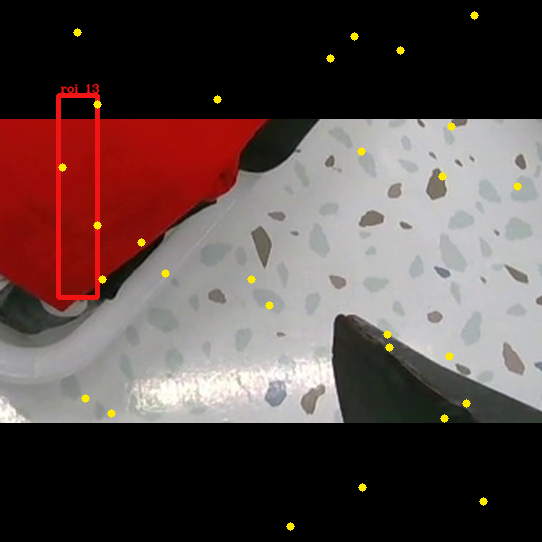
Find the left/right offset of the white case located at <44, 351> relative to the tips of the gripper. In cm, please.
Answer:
4.7 cm to the left
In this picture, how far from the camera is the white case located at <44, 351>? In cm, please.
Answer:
around 25.5 cm
